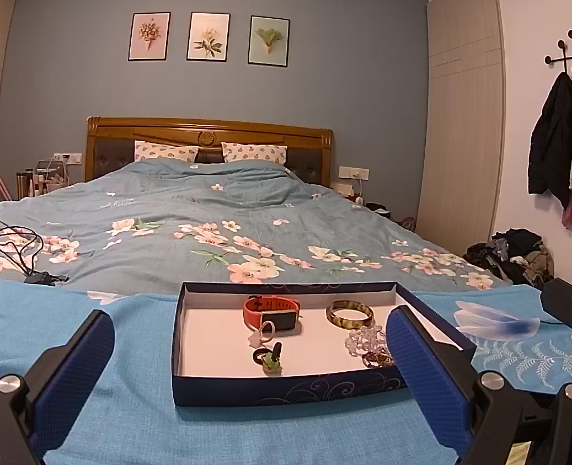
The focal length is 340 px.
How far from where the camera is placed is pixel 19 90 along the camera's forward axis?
76.04 inches

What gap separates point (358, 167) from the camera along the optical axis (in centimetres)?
260.5

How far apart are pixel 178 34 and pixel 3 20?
160.2 cm

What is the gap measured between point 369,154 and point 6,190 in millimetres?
2979

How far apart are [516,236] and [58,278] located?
1985 mm

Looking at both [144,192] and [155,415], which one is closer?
[155,415]

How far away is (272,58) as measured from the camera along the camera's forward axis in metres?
2.28

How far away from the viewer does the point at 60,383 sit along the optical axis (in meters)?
0.06

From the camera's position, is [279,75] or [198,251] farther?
[279,75]

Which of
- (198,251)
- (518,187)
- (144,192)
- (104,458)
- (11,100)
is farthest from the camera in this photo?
(11,100)

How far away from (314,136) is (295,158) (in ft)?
0.74

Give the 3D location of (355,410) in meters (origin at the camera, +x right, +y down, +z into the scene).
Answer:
(0.062, 0.151, 0.257)

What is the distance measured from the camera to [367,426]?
0.781 feet

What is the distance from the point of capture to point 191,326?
360 mm

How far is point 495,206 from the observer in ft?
6.15

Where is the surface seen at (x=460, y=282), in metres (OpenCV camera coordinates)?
(0.462, 0.135, 0.807)

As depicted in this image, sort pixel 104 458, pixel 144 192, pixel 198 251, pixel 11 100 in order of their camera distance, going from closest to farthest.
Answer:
pixel 104 458 → pixel 198 251 → pixel 144 192 → pixel 11 100

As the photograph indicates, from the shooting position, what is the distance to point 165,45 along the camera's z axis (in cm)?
210.5

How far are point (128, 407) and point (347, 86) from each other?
8.563 feet

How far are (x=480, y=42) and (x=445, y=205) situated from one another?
4.099 ft

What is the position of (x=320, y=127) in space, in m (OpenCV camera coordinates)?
(0.272, -0.788, 2.472)

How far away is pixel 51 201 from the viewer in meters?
1.12

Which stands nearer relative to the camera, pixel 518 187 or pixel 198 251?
pixel 198 251
